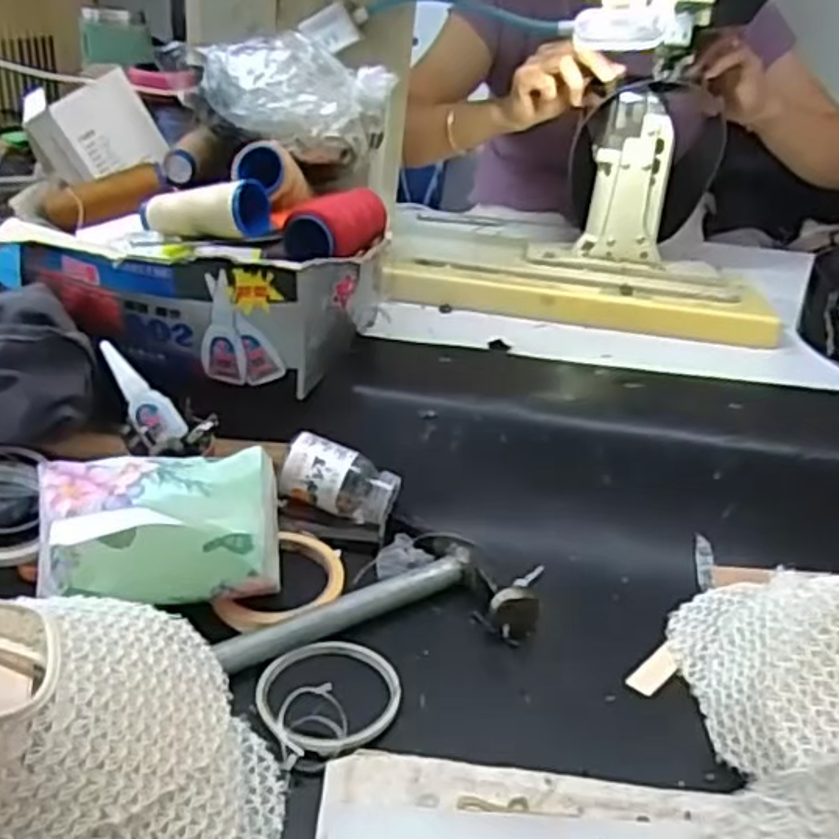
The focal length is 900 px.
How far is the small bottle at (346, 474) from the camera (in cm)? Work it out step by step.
Opposite edges: (283, 460), (393, 505)
True size ~ 9.1 cm
Size in pixels = sqrt((393 - 283)**2 + (505 - 460)**2) = 119 px
Depth = focal length * true size / size in pixels = 900 * 9.1 / 119 = 68.8 cm
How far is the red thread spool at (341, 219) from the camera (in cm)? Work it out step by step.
Opposite edges: (281, 236), (387, 215)
True size ~ 8.6 cm
Size in pixels = sqrt((387 - 281)**2 + (236 - 215)**2) = 108 px
Depth = focal length * true size / size in pixels = 900 * 8.6 / 108 = 71.7 cm
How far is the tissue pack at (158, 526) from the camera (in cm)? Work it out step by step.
Opposite edges: (38, 539), (277, 521)
True size ~ 15.4 cm
Size in pixels = sqrt((277 - 38)**2 + (539 - 521)**2) = 240 px
Depth = focal length * true size / size in pixels = 900 * 15.4 / 240 = 57.8 cm
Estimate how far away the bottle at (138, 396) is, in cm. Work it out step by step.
Opposite edges: (98, 343), (178, 449)
True size ~ 9.5 cm
Size in pixels = sqrt((178 - 98)**2 + (449 - 343)**2) = 133 px
Depth = focal length * true size / size in pixels = 900 * 9.5 / 133 = 64.3 cm
